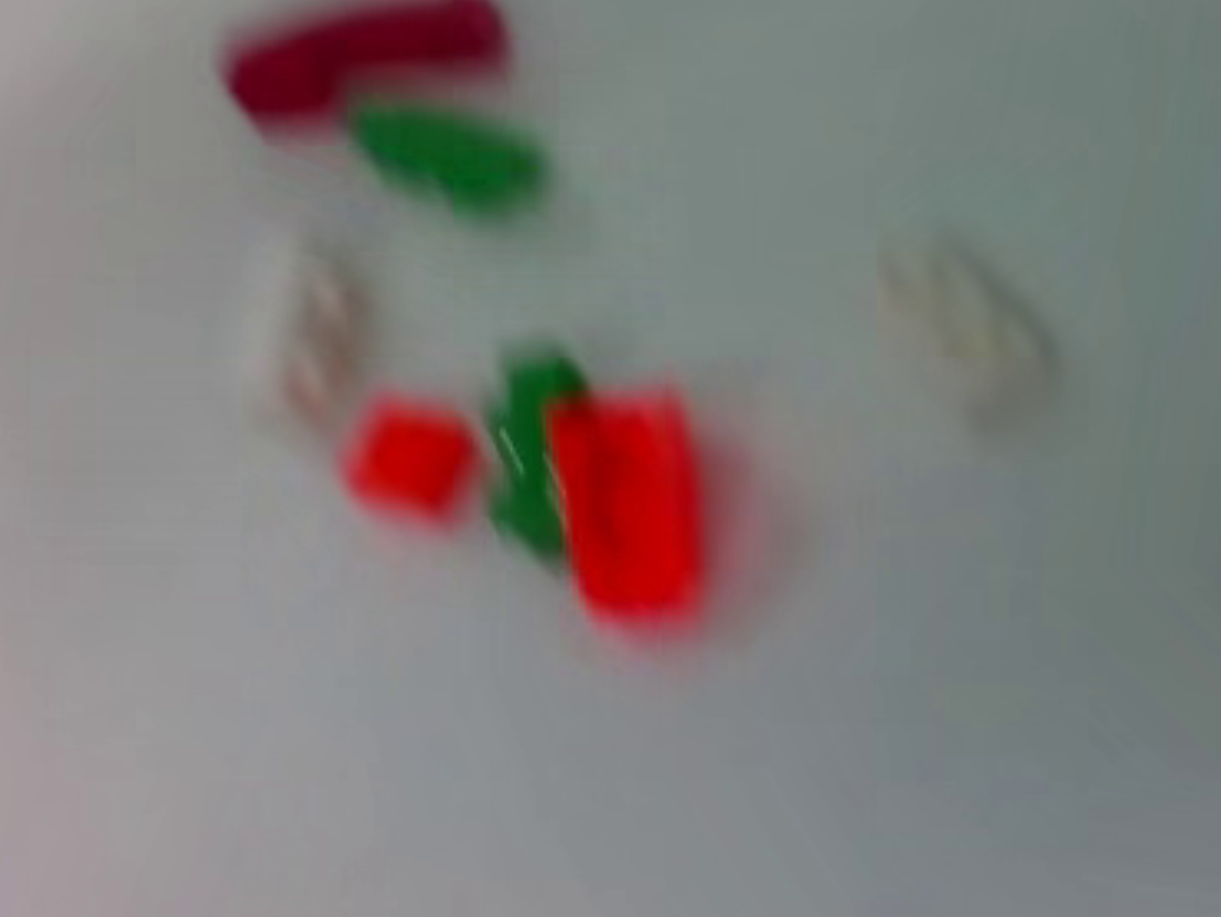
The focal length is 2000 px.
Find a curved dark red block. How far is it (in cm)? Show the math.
Position in the image: (292, 71)
Endpoints: (232, 93), (501, 10)
Apparent size = sqrt((501 - 232)^2 + (93 - 10)^2) = 282 px
Physical size ≈ 5.0 cm
Distance from the camera = focal length * physical size / apparent size = 2000 * 5.0 / 282 = 35.5 cm
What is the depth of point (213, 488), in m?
0.34
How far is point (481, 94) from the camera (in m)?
0.37
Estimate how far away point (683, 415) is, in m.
0.32
